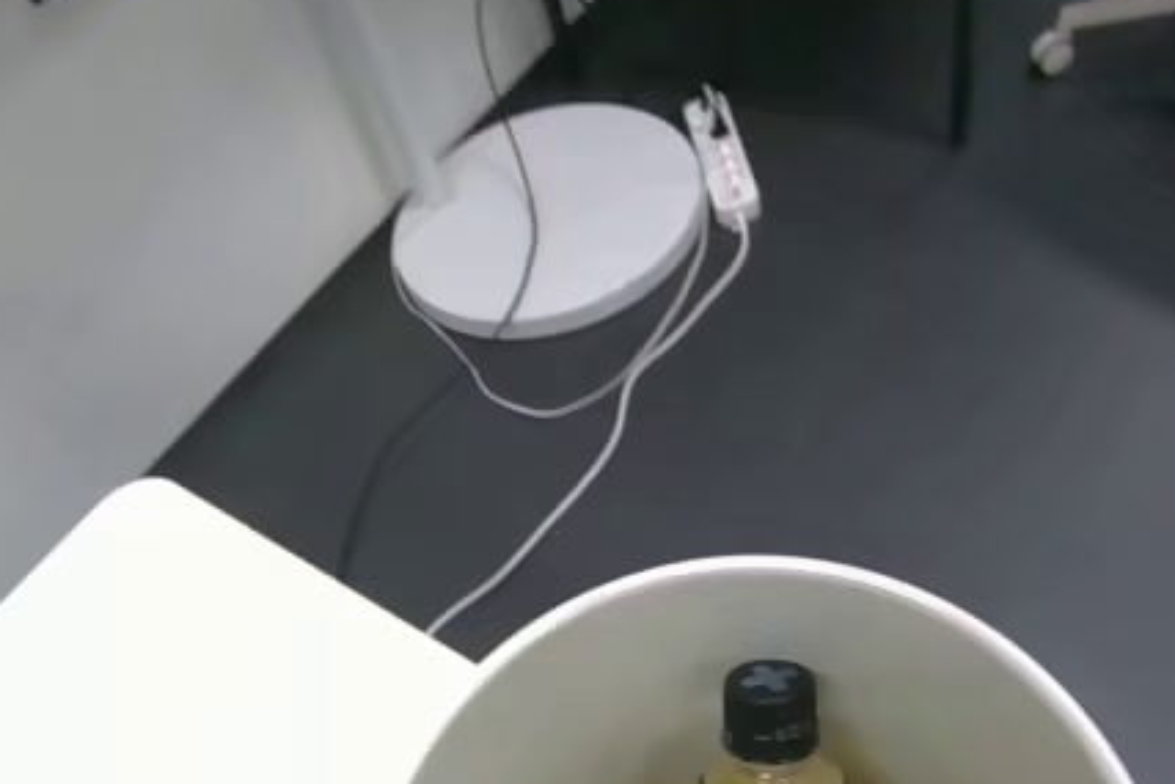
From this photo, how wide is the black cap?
0.028m
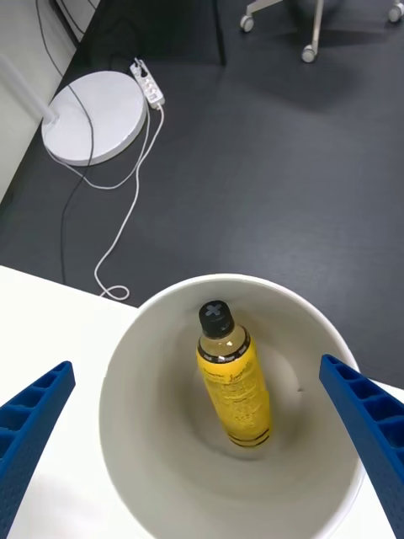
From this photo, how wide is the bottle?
0.058m
